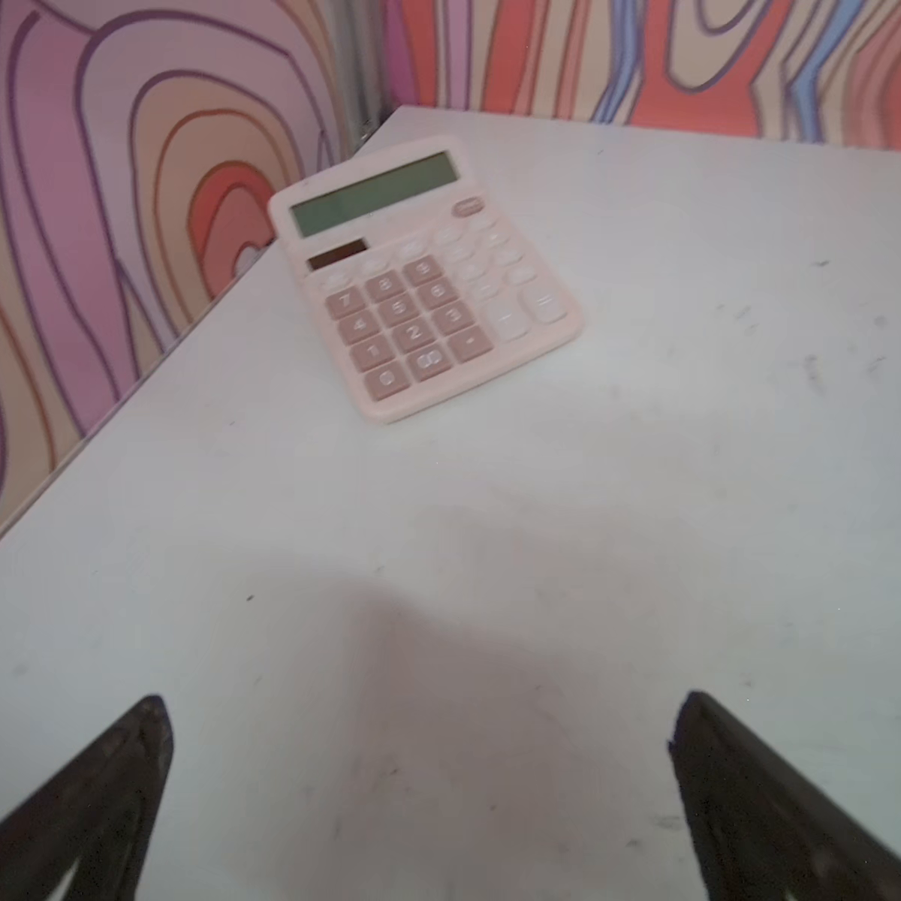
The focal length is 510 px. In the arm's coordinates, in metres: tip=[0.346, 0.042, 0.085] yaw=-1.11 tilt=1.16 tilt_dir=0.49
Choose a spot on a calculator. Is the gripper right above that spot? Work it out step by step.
Calculator: at (437, 298)
Going straight down, the gripper lands at: (432, 795)
Error right in the picture ≈ 0.009 m
Error up in the picture ≈ 0.191 m
Picture right, in the arm's axes = (cos(yaw), sin(yaw)) = (cos(-1.11), sin(-1.11)) = (0.445, -0.896)
Picture up, in the arm's axes = (-sin(yaw), cos(yaw)) = (0.896, 0.445)
Move = error right × picture right + error up × picture up = 0.009 × (0.445, -0.896) + 0.191 × (0.896, 0.445) = (0.175, 0.077) m
New position = tip + move = (0.346, 0.042) + (0.175, 0.077) = (0.521, 0.119) m
Length of the move = √(0.175² + 0.077²) = 0.191 m
Lined up (within 0.02 m)? 0.191 ≥ 0.02, so no
